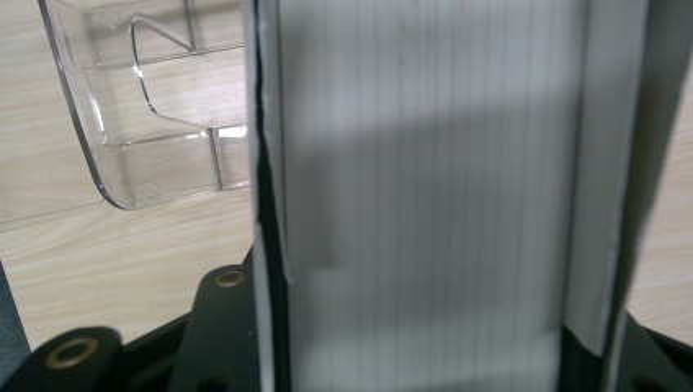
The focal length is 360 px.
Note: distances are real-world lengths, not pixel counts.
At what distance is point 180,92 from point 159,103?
0.060 ft

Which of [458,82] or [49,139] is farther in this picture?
[49,139]

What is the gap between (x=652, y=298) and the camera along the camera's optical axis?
0.273 m

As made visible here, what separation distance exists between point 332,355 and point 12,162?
32.8 cm

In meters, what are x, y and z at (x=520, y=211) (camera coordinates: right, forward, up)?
(0.029, 0.058, -0.002)

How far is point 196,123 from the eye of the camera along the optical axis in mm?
260

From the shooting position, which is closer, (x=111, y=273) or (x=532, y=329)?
(x=532, y=329)

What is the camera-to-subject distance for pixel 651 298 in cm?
27.3

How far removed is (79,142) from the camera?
0.263 m

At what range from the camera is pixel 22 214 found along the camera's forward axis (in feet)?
0.895

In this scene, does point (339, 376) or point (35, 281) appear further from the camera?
point (35, 281)

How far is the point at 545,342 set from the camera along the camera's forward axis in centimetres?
6.1

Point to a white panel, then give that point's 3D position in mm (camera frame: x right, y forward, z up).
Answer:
(425,196), at (13, 58, 0)

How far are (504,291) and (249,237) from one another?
237 mm

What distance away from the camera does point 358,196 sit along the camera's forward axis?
57 millimetres

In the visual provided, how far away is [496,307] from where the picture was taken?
2.38 inches

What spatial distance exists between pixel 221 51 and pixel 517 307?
25.7 cm

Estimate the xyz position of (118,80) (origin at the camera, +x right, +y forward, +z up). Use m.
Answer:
(-0.166, 0.257, 0.084)
